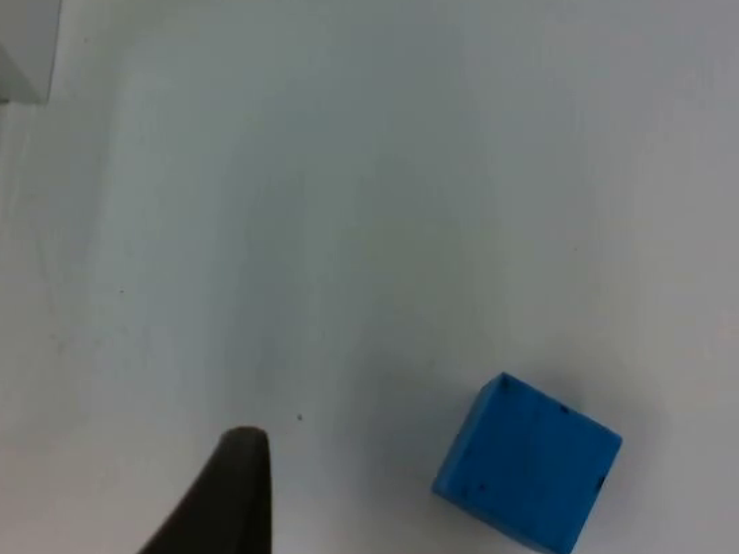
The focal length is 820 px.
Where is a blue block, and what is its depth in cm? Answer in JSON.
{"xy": [527, 463], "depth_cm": 30.1}
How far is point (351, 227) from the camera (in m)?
0.39
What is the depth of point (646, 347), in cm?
36.5
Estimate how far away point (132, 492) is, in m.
0.35
